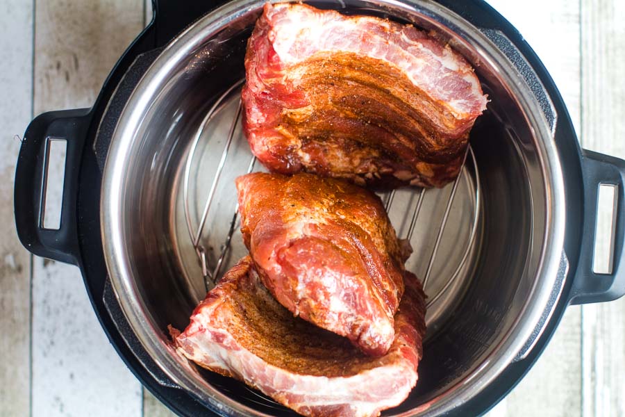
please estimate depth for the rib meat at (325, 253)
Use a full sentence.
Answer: From the viewpoint of this photo, the rib meat at (325, 253) is 40.8 cm away.
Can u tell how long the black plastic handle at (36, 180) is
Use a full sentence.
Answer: Physically, the black plastic handle at (36, 180) is about 8.1 cm in length.
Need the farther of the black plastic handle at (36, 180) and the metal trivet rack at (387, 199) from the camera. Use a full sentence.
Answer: In terms of distance to the camera, between the black plastic handle at (36, 180) and the metal trivet rack at (387, 199) the larger belongs to the metal trivet rack.
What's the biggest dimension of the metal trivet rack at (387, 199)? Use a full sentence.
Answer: The estimate for the length of the metal trivet rack at (387, 199) is 19.4 cm.
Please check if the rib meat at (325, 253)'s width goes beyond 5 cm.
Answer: yes
